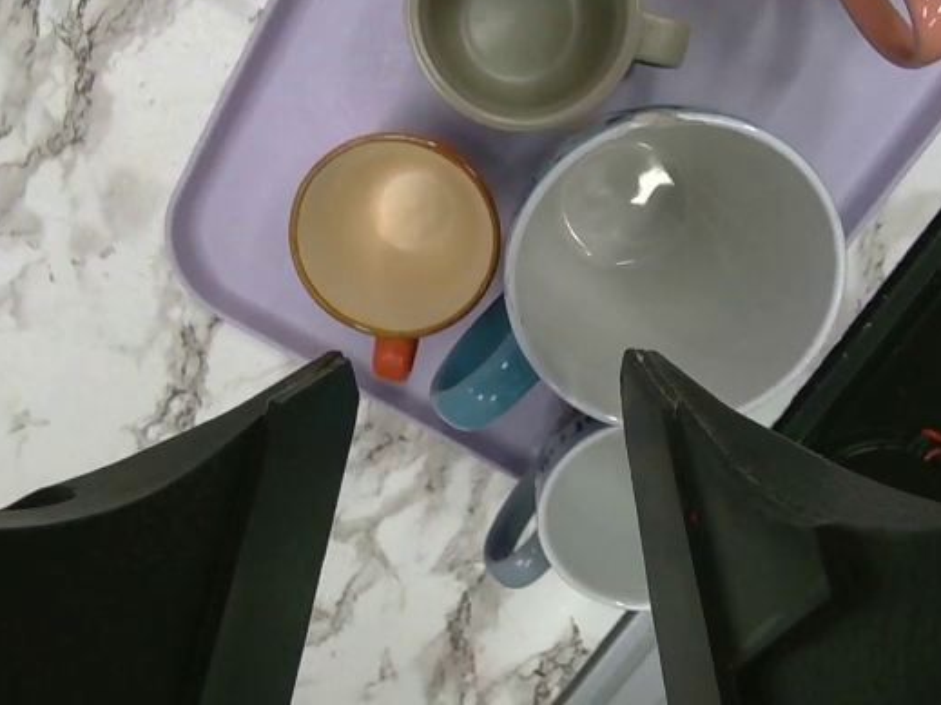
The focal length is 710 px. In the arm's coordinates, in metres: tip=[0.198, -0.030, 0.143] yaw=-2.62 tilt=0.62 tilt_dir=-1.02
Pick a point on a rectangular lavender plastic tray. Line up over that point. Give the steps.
Rectangular lavender plastic tray: at (280, 107)
Spot straight below the gripper: (500, 280)
Gap right in the image: about -0.082 m
Gap up in the image: about 0.052 m
Image right, in the arm's axes = (cos(yaw), sin(yaw)) = (cos(-2.62), sin(-2.62)) = (-0.867, -0.498)
Image up, in the arm's axes = (-sin(yaw), cos(yaw)) = (0.498, -0.867)
Move = gap right * image right + gap up * image up = -0.082 * (-0.867, -0.498) + 0.052 * (0.498, -0.867) = (0.097, -0.004) m
Goal = tip + move = (0.198, -0.030) + (0.097, -0.004) = (0.295, -0.034) m
Distance to move = sqrt(0.097^2 + (-0.004)^2) = 0.097 m
Lined up before the move (within 0.02 m)? 0.097 >= 0.02, so no
